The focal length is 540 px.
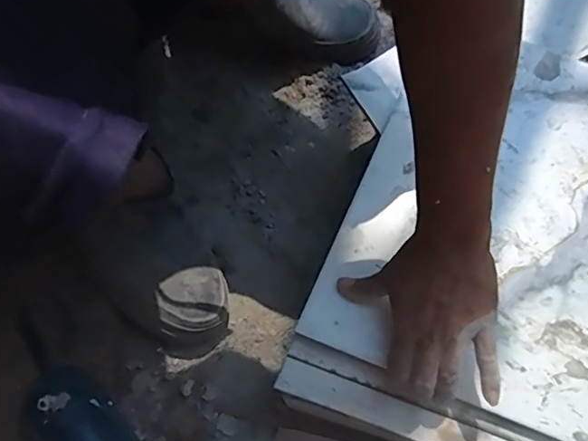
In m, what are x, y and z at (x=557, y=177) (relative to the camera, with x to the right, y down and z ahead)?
(0.271, -0.043, 0.530)

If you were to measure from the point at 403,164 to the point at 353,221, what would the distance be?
0.080m

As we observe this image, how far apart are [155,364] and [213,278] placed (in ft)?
0.357

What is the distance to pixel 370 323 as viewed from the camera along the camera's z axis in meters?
0.478

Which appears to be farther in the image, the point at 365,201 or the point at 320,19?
the point at 320,19

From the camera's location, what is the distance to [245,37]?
0.721m

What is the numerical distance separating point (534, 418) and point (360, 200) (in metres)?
0.258

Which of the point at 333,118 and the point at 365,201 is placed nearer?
the point at 365,201

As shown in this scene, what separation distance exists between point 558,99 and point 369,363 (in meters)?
0.351

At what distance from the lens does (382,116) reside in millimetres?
580

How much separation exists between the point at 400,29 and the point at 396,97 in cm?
25.2

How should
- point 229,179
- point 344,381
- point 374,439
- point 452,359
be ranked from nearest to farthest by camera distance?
point 452,359
point 344,381
point 374,439
point 229,179

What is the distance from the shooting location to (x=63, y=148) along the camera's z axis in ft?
0.593

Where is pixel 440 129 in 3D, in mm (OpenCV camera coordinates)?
(99, -59, 358)

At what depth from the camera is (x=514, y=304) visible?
1.565 feet

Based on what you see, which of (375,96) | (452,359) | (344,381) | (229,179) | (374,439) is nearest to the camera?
(452,359)

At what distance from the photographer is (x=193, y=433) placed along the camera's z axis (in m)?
0.535

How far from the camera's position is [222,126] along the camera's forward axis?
0.696 metres

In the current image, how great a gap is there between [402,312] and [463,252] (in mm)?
75

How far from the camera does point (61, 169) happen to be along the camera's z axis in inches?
7.12

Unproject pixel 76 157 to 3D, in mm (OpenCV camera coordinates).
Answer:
(-68, -19, 182)

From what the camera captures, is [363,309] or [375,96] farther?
[375,96]

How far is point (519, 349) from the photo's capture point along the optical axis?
0.460m
